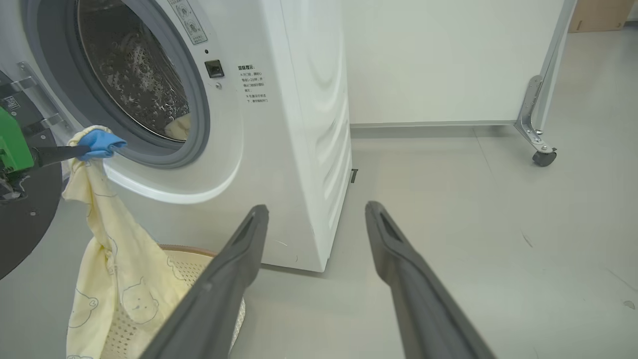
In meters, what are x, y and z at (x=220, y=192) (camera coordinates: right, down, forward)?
(-0.186, 0.026, 0.464)

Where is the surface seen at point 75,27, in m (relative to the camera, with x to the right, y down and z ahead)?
(-0.440, -0.273, 0.417)

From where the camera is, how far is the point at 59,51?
40.4 cm

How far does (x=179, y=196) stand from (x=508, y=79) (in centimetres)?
103.0

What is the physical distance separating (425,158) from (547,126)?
51.9cm

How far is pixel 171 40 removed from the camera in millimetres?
313

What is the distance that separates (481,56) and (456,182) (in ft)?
1.339

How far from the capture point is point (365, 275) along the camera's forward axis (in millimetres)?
571

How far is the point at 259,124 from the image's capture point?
1.122 ft

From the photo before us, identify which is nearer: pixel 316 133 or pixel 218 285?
pixel 218 285

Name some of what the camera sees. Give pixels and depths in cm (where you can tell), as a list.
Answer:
- washing machine door (25, 219)
- caster (541, 157): 75.2 cm
- basket (199, 254): 51.9 cm

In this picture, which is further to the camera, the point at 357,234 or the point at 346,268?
the point at 357,234

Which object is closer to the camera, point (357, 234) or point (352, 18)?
point (357, 234)

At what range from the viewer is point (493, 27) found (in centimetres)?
71.6

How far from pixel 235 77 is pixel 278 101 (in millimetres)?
60

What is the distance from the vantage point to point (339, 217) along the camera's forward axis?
0.683m

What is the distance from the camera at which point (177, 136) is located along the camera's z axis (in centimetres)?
59.9

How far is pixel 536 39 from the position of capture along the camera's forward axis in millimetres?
718
